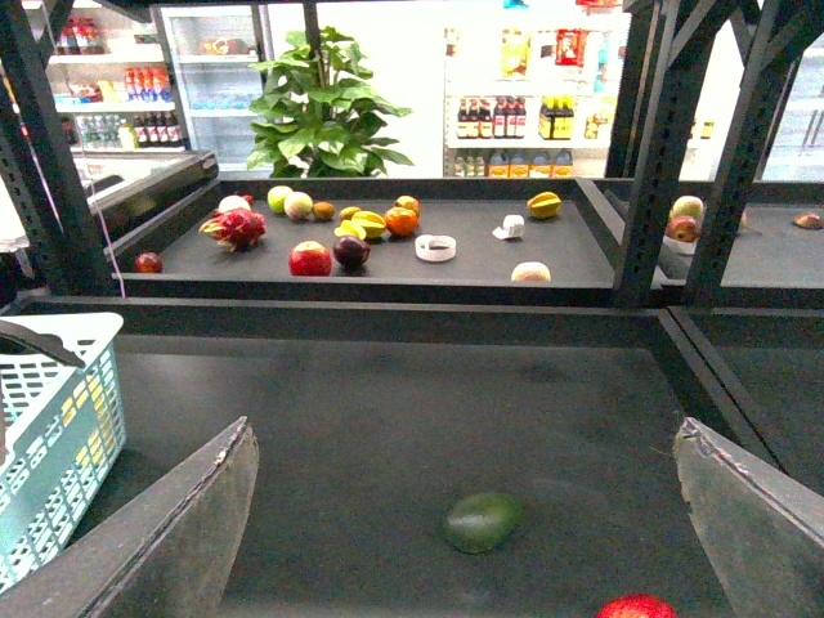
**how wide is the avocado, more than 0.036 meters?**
Yes.

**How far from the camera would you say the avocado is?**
About 0.546 meters.

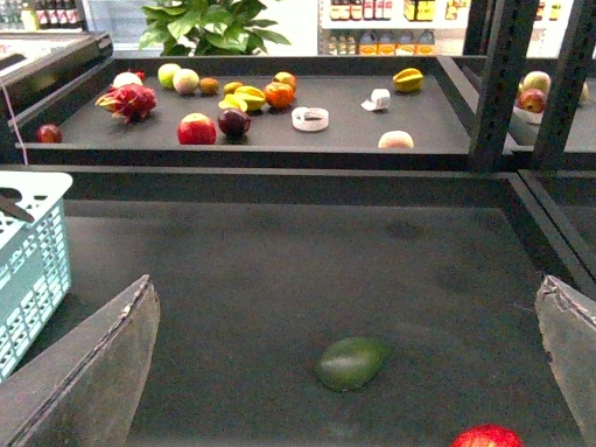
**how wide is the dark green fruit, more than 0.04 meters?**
Yes.

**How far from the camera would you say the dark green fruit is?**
About 0.552 meters.

